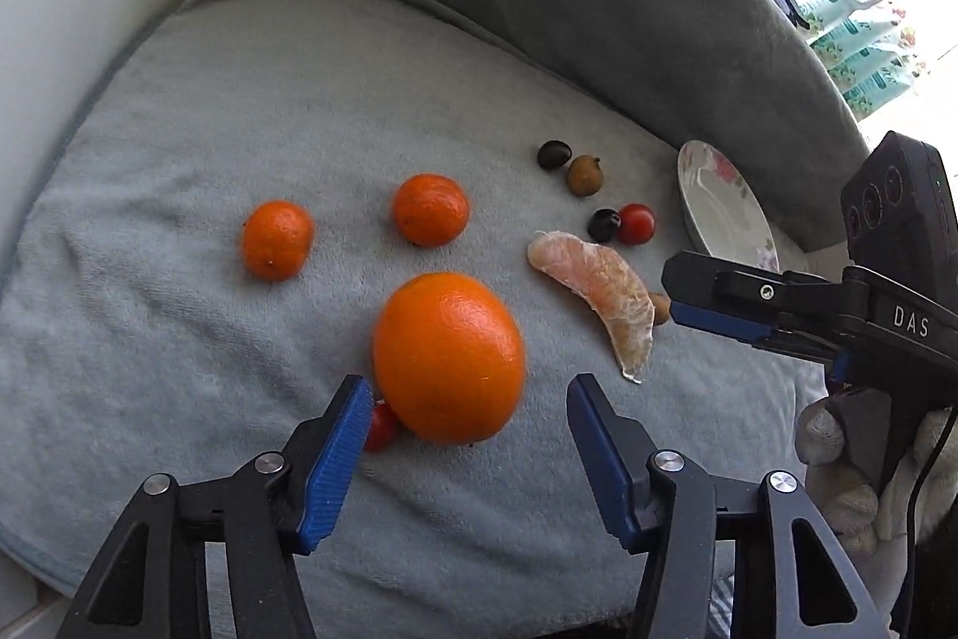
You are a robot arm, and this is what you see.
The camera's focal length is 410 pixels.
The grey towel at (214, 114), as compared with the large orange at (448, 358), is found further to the left in the image.
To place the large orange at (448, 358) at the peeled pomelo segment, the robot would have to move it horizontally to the right in the image.
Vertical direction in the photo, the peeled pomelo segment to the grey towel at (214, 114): up.
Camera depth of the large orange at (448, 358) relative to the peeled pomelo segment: closer.
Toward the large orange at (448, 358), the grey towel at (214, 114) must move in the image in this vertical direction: down.
